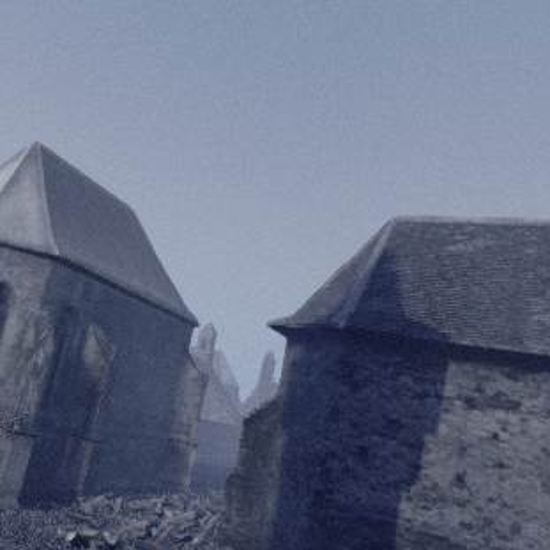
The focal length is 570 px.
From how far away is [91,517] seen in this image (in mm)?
15097

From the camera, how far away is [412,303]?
54.7ft

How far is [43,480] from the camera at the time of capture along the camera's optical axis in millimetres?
17237

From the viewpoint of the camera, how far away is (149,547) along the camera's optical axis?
45.4 ft

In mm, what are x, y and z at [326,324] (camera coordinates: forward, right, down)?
(16482, 1298, 1412)

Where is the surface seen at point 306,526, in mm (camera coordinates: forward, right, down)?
(15747, 724, 6789)

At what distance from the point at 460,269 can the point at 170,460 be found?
14451 millimetres

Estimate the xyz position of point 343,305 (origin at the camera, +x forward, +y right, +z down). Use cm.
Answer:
(1740, 188, 91)

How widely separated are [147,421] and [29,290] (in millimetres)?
8864

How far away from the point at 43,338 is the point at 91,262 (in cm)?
419

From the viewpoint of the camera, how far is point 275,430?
1845 centimetres

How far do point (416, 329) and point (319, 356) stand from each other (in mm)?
3137

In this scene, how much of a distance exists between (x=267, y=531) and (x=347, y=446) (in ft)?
13.3

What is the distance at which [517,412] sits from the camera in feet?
48.5

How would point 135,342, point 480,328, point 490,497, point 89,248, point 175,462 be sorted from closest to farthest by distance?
point 490,497
point 480,328
point 89,248
point 135,342
point 175,462

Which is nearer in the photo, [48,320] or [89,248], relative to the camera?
[48,320]

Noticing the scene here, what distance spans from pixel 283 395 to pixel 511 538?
7.04 meters

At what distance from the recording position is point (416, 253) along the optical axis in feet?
61.4

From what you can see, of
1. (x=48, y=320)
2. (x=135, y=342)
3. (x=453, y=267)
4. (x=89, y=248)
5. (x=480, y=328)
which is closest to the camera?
(x=480, y=328)

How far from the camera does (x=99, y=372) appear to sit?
18436mm

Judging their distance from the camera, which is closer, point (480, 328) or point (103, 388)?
point (480, 328)

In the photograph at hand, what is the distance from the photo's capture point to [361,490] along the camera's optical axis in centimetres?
1529
